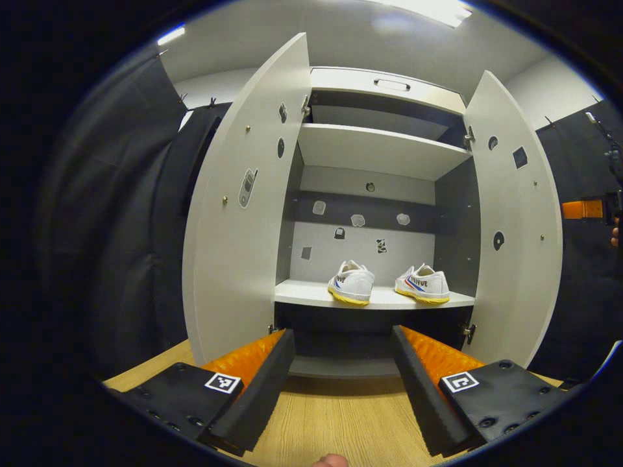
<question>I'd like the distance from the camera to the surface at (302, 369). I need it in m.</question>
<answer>0.439 m</answer>
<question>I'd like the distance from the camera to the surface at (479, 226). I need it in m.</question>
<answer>0.375 m</answer>
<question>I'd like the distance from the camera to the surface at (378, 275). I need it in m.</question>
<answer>0.641 m</answer>
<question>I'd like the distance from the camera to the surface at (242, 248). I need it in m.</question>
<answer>0.241 m</answer>
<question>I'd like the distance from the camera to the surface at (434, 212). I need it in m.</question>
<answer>0.626 m</answer>
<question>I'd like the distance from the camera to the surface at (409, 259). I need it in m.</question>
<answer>0.631 m</answer>
